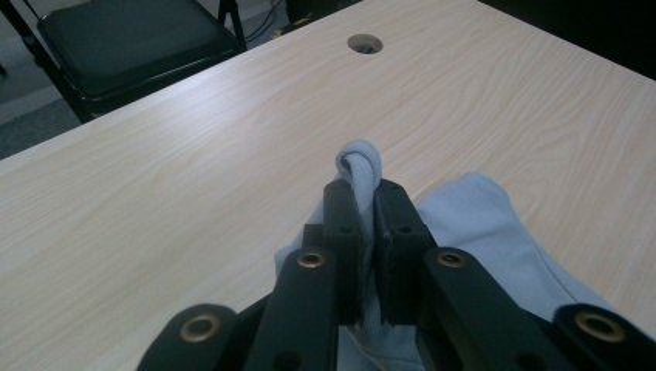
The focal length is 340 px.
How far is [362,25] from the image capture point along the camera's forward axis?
0.488 meters

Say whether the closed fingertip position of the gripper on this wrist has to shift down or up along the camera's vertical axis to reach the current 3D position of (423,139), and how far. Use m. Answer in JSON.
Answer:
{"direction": "up", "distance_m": 0.057}

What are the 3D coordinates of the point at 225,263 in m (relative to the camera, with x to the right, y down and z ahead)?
(-0.082, 0.062, 0.266)

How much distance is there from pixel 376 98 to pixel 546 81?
23.9 cm

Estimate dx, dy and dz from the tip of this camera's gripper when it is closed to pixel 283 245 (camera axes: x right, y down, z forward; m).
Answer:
(-0.046, 0.042, 0.165)

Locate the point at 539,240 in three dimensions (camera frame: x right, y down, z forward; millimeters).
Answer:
(187, 48, 295)

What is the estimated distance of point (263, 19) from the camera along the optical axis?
164.8 centimetres

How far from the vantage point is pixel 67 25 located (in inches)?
32.97

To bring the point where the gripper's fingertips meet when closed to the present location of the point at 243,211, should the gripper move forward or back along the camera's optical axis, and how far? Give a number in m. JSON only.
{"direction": "forward", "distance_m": 0.181}

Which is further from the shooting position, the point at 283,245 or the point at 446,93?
the point at 446,93

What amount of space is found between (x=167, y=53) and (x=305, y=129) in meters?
0.625

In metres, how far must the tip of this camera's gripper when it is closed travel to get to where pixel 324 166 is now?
0.218

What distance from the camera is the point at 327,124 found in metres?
0.365

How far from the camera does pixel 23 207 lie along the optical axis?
28.1cm

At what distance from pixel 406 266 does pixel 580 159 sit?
380mm

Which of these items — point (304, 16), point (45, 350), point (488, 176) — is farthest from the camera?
point (304, 16)

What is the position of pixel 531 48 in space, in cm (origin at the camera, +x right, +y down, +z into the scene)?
(29.6, -20.0, 48.6)

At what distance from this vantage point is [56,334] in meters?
0.228

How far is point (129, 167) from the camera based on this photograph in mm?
313

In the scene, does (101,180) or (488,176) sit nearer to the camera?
(101,180)

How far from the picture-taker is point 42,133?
1.198 metres

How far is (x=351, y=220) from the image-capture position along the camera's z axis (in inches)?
3.42

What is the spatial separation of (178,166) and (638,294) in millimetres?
412

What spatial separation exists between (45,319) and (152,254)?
0.077 metres

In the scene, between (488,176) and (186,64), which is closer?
(488,176)

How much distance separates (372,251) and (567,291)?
0.802ft

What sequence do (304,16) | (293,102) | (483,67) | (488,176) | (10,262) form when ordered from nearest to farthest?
1. (10,262)
2. (488,176)
3. (293,102)
4. (483,67)
5. (304,16)
